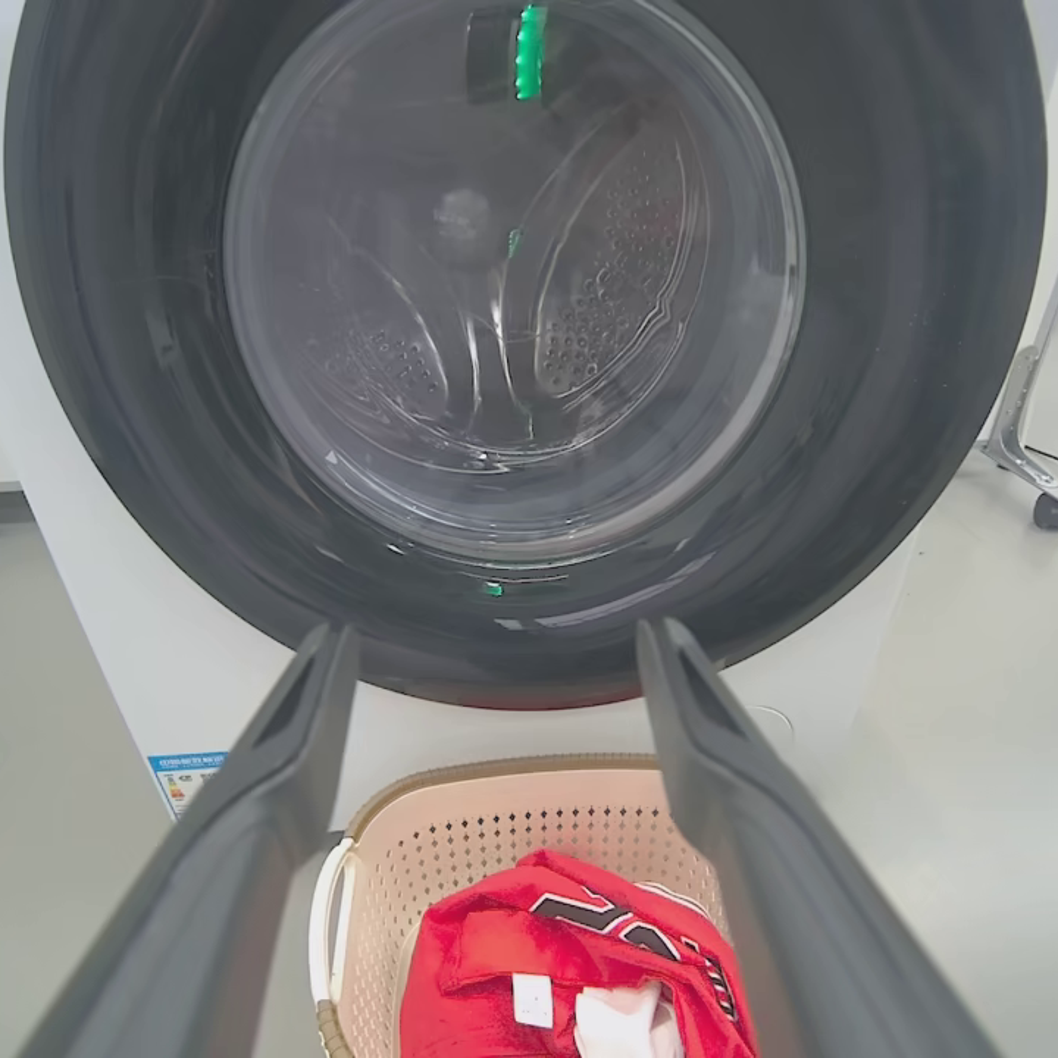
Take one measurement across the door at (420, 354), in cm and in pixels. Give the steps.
Physical span ≈ 46.3 cm
Edge pixels: (40, 354), (1011, 354)
Apparent span = 1011 - 40 = 971 px
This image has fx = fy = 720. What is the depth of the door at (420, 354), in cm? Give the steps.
Depth = focal length × physical span / apparent span = 720 × 46.3 / 971 = 34.3 cm
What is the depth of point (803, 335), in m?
0.378
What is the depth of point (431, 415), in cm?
46.9
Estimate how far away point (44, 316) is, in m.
0.346
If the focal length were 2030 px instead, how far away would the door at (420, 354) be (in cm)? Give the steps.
Depth = focal length × physical span / apparent span = 2030 × 46.3 / 971 = 96.8 cm
